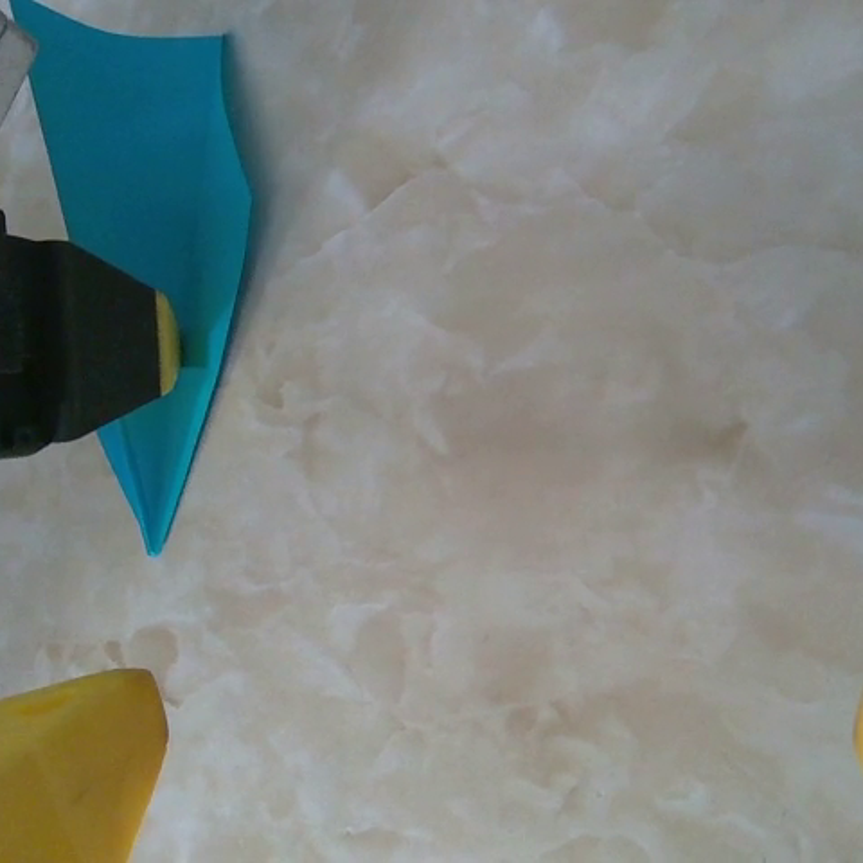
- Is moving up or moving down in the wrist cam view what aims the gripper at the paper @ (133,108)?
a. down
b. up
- b
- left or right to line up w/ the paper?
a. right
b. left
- b
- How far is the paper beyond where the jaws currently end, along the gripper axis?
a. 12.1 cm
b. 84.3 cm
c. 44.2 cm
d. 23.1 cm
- d
